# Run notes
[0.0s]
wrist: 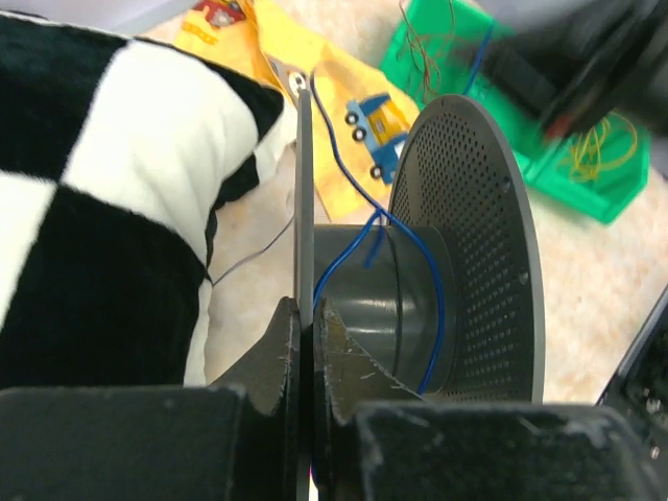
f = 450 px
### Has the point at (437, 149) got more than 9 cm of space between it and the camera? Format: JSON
{"answer": true}

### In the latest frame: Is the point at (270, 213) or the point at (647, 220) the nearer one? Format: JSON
{"answer": "point at (270, 213)"}

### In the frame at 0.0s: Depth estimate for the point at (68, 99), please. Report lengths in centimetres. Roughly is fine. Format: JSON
{"answer_cm": 29}

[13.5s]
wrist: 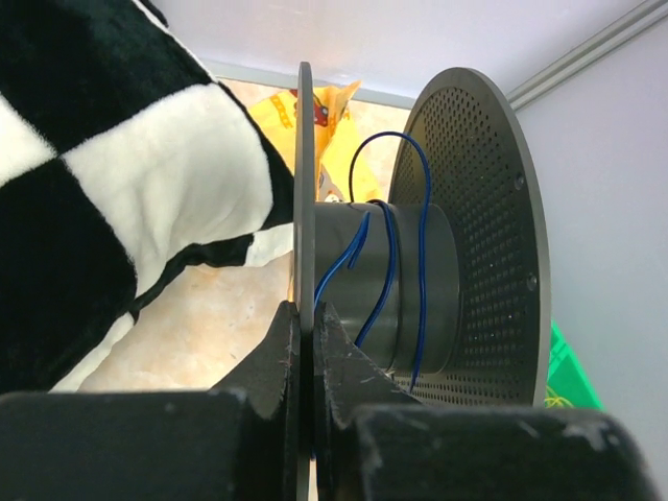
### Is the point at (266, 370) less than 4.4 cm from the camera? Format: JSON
{"answer": false}

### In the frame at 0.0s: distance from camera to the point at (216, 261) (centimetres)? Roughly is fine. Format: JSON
{"answer_cm": 48}

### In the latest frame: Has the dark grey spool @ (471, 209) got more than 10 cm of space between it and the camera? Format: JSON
{"answer": true}

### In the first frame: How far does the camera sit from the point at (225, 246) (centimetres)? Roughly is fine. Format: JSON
{"answer_cm": 48}

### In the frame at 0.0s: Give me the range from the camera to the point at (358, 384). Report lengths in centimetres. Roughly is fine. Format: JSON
{"answer_cm": 8}

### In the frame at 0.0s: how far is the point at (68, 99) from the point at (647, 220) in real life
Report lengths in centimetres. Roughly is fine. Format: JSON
{"answer_cm": 74}

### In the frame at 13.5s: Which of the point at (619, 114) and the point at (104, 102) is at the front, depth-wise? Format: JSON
{"answer": "point at (104, 102)"}

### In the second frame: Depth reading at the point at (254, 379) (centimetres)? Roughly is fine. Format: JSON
{"answer_cm": 8}

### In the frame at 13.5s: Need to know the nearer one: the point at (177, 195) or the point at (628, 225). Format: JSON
{"answer": "point at (177, 195)"}

